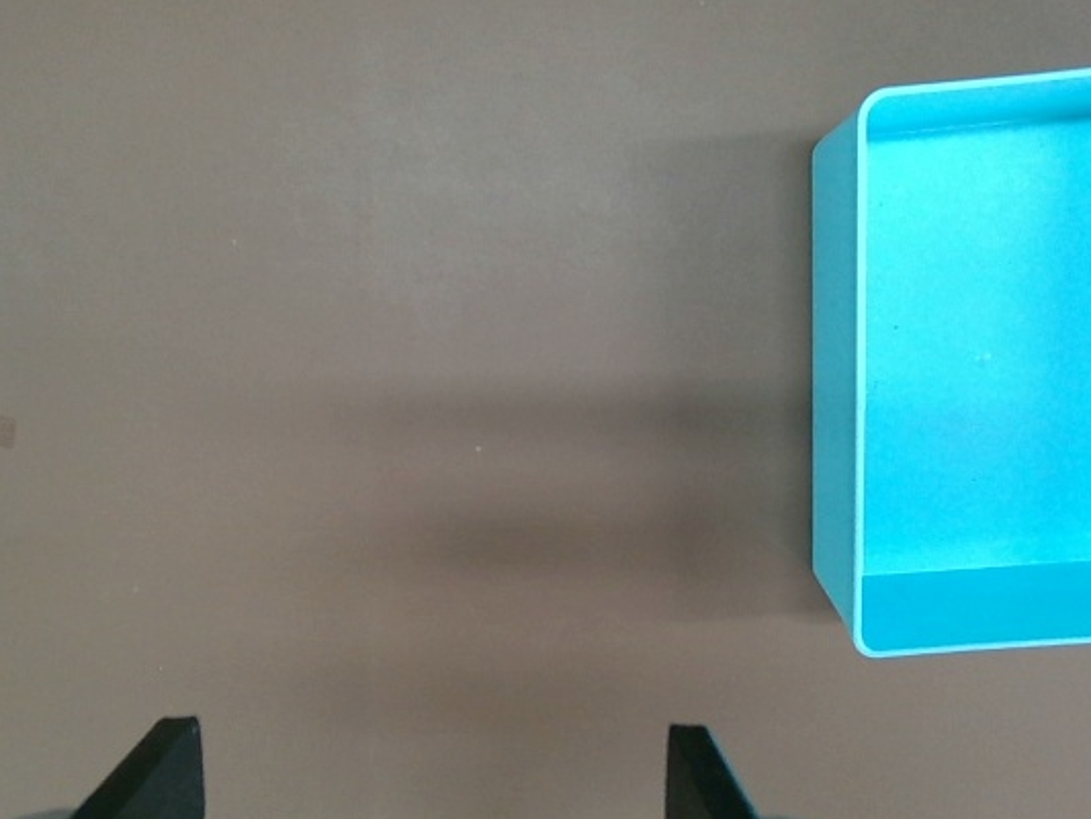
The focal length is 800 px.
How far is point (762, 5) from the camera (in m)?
0.493
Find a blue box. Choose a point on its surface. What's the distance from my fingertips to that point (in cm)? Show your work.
Where the fingertips would meet: at (442, 744), depth ≈ 16.4 cm
Blue box: at (977, 205), depth ≈ 51.1 cm
Ahead = object depth − fingertip depth = 51.1 − 16.4 = 34.7 cm
Right of the fingertips ≈ 32.5 cm
Down from the fingertips ≈ -22.2 cm
Distance = √(ahead² + right² + down²) = √(34.7² + 32.5² + (-22.2)²) = 52.5 cm
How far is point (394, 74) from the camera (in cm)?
51.0
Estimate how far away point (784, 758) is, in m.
0.600
